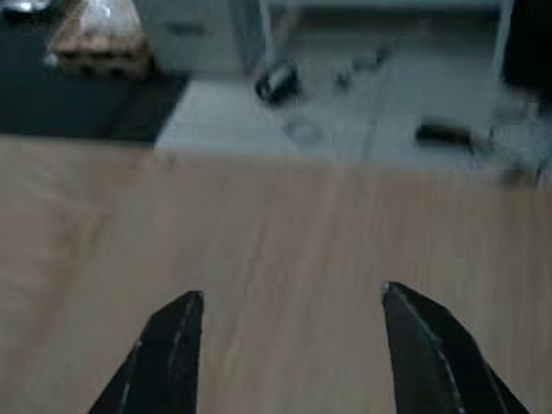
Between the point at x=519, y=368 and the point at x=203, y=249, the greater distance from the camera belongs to the point at x=203, y=249.
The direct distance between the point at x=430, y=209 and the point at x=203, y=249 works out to 0.093 metres.
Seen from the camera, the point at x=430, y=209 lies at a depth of 0.228 metres.
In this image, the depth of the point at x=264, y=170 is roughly 0.254 metres.
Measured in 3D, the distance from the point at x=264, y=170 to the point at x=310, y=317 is 0.077 metres.
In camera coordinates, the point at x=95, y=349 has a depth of 0.211 metres.
